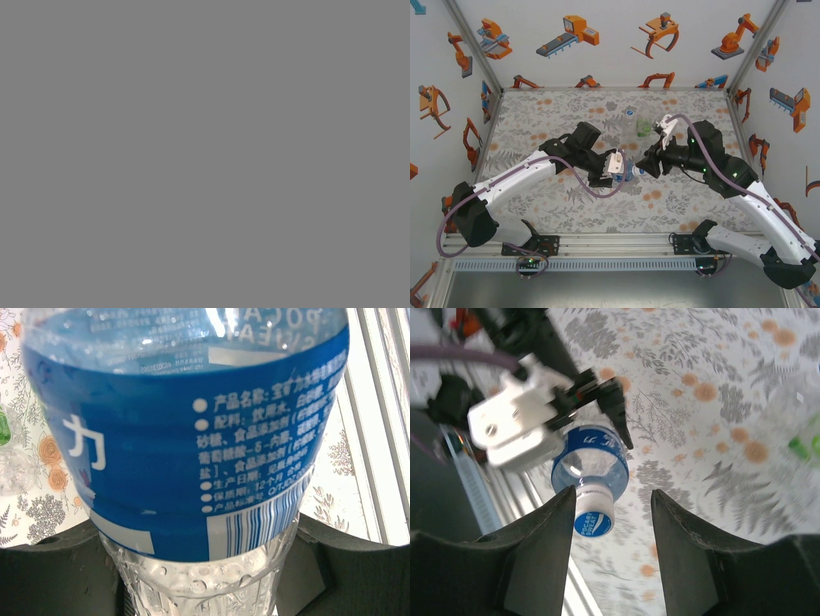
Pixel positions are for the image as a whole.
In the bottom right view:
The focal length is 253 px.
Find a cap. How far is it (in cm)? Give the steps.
Pixel: (594, 510)
Opposite edges: (593, 537), (597, 483)
Apparent span = sqrt((597 - 593)**2 + (537 - 483)**2) = 54 px
Real span ~ 3.8 cm
Depth = focal length * real span / apparent span = 253 * 3.8 / 54 = 17.8 cm
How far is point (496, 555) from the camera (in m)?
0.051
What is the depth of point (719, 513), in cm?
42.1
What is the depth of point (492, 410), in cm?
15.3
